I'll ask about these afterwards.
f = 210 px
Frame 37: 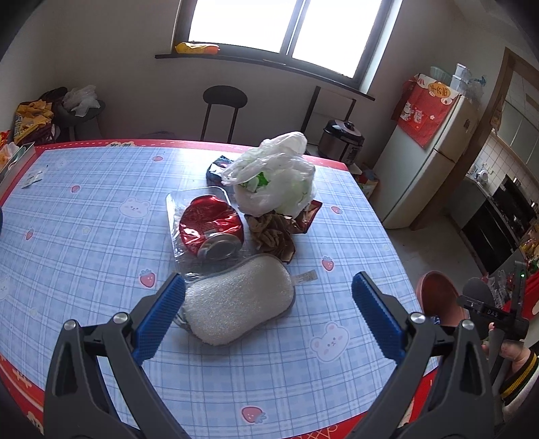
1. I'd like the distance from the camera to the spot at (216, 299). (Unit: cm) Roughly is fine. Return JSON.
{"estimate_cm": 23}
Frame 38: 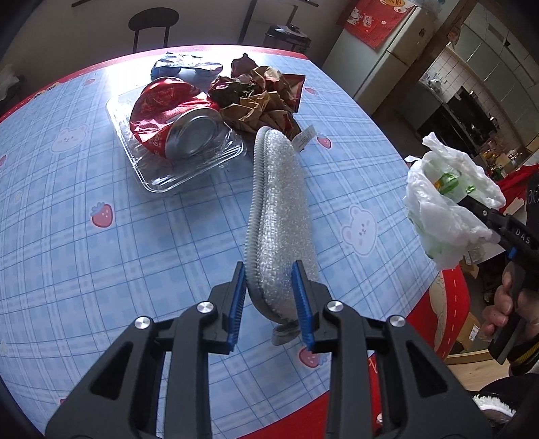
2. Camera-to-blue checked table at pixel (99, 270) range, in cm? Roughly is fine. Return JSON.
{"estimate_cm": 13}
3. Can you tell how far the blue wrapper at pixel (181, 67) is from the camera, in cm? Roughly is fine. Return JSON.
{"estimate_cm": 23}
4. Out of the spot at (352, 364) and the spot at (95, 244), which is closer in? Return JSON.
{"estimate": "spot at (352, 364)"}
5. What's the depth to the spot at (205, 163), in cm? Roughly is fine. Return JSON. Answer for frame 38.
{"estimate_cm": 18}
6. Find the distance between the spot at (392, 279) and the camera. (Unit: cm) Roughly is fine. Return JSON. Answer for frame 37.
{"estimate_cm": 36}
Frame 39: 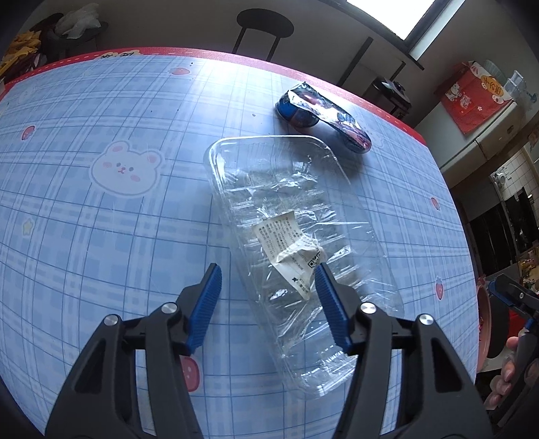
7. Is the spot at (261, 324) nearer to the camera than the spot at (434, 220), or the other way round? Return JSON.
{"estimate": "spot at (261, 324)"}
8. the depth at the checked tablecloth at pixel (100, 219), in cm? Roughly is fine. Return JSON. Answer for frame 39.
{"estimate_cm": 11}
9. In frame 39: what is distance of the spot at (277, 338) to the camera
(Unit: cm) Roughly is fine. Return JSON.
{"estimate_cm": 12}
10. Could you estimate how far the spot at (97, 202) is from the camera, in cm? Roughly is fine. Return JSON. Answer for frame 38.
{"estimate_cm": 15}
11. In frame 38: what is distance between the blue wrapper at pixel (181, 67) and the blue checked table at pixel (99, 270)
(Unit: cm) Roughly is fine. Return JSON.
{"estimate_cm": 29}
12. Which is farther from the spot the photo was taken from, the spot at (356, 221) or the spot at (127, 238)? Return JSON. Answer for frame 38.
{"estimate": "spot at (356, 221)"}
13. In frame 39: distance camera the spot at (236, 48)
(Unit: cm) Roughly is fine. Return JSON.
{"estimate_cm": 67}
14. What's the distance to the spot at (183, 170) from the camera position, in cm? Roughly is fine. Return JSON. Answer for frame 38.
{"estimate_cm": 17}
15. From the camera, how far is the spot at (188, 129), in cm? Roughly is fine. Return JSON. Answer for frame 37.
{"estimate_cm": 120}
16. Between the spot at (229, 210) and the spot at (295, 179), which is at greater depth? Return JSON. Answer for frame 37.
{"estimate": "spot at (229, 210)"}
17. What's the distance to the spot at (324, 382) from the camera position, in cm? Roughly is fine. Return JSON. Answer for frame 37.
{"estimate_cm": 21}
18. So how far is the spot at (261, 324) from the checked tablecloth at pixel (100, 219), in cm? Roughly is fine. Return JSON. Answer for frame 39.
{"estimate_cm": 13}
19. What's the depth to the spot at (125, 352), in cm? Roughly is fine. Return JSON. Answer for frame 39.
{"estimate_cm": 5}
